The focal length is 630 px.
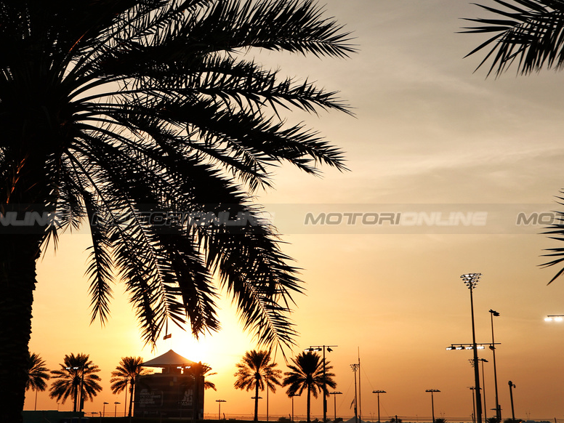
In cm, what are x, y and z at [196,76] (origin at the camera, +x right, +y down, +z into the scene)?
(-136, -215, 1007)

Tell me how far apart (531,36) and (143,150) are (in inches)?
295

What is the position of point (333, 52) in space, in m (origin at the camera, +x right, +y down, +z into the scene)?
(0.86, -2.67, 10.62)

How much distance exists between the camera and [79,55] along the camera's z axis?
9.65 metres

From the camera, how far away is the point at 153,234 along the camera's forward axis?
35.6ft

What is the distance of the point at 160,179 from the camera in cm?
1062

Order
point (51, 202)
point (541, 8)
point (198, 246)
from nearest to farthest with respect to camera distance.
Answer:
point (541, 8)
point (51, 202)
point (198, 246)

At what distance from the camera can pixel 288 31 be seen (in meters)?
10.0

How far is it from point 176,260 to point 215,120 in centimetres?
251

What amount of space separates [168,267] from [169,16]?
4216 millimetres

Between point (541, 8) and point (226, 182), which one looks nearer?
point (541, 8)

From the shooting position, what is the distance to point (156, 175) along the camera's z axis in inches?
420

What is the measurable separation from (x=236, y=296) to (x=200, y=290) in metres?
0.91

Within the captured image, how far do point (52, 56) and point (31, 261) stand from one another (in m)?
3.05

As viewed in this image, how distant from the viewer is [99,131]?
33.9 ft

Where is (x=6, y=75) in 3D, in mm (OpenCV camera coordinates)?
(-3960, -1945, 9116)

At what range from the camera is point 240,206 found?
34.2ft

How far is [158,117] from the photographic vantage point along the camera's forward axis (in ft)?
33.2

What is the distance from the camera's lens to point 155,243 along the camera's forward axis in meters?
10.9

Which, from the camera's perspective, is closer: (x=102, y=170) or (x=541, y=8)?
(x=541, y=8)

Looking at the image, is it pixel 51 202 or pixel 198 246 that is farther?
pixel 198 246

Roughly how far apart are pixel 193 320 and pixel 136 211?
2177 mm

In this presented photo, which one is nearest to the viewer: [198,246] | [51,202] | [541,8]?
[541,8]
